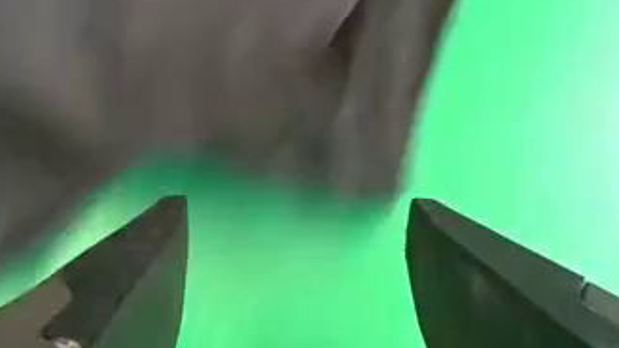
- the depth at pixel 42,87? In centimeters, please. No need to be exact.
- Looks like 20 cm.
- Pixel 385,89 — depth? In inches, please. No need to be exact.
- About 9 in from the camera.
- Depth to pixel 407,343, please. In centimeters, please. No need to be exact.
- It's 20 cm away.
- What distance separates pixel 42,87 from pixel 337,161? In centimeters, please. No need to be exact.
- approx 10 cm
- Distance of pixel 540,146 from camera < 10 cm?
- no
